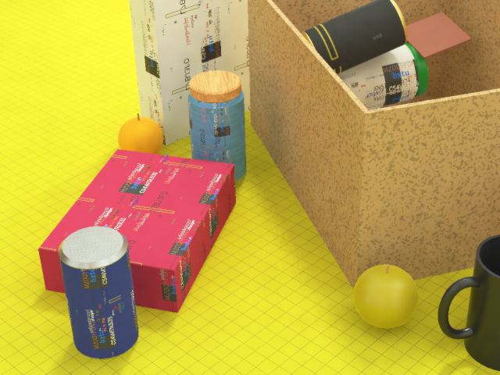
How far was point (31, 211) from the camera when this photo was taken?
112.3 cm

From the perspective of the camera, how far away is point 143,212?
1013 mm

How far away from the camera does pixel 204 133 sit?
3.665ft

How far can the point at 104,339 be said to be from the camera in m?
0.88

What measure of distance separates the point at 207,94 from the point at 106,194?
0.17m

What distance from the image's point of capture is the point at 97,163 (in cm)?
121.7

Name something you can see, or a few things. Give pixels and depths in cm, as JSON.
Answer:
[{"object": "box", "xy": [152, 219], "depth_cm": 99.9}]

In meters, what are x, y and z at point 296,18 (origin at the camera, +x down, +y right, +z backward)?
(-0.231, 0.063, -1.225)

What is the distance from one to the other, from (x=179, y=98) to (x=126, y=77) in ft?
0.77

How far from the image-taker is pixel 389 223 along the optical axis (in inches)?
36.93

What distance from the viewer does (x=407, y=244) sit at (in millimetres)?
960

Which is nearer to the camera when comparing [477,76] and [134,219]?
[134,219]

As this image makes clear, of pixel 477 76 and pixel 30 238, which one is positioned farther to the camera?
pixel 477 76

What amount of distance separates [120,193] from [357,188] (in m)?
0.29

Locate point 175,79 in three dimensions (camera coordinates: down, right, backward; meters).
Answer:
(-0.146, -0.101, -1.214)

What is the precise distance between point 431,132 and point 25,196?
21.29 inches

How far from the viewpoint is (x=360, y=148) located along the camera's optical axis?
2.901 ft

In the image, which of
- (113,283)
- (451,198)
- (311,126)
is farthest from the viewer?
(311,126)
